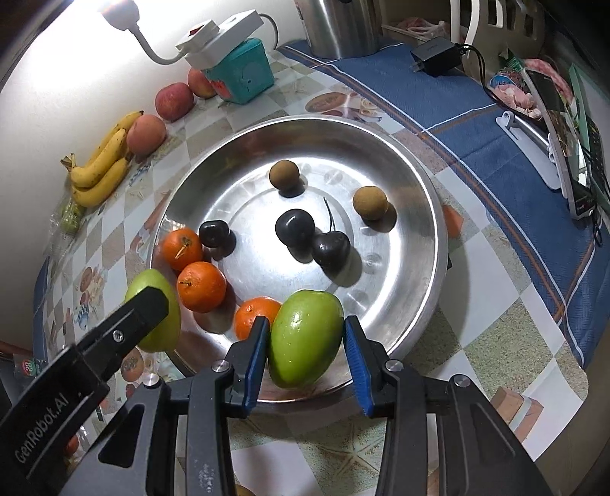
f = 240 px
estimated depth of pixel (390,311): 14.1 cm
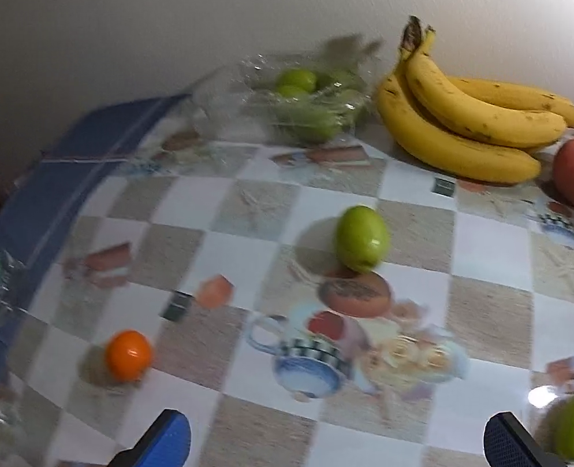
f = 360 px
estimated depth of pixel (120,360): 20.9 cm
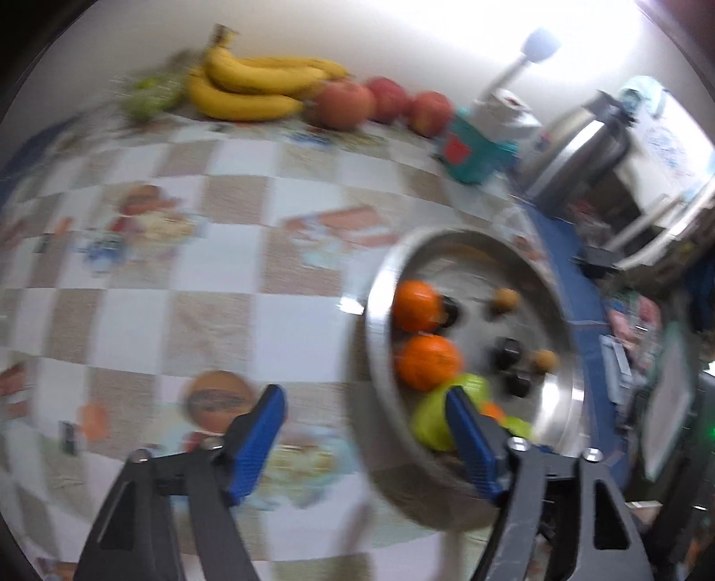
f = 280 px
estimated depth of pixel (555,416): 20.9 cm
